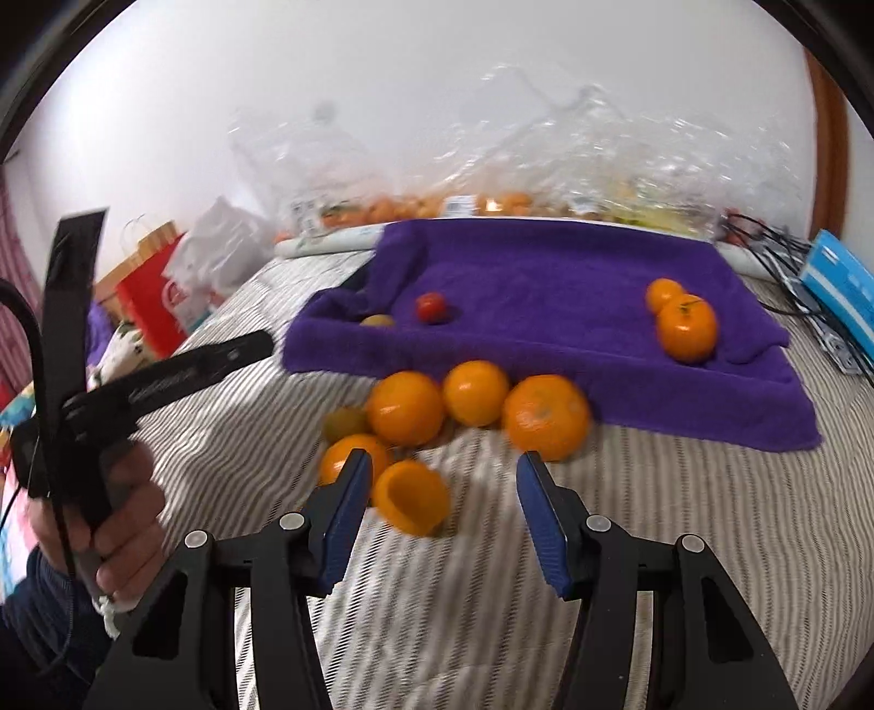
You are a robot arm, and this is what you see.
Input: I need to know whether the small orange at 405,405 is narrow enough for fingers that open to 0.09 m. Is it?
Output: Yes.
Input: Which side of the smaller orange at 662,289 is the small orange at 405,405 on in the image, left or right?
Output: Left.
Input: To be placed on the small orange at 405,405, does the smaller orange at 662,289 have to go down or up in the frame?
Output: Down.
